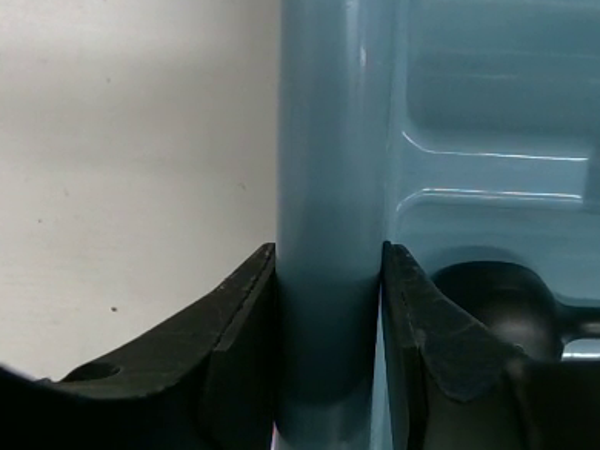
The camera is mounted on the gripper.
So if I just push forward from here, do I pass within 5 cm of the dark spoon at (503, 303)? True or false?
False.
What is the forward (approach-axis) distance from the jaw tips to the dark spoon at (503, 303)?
About 1.3 cm.
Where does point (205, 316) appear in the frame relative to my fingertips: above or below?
Below.
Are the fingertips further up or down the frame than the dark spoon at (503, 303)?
Up.
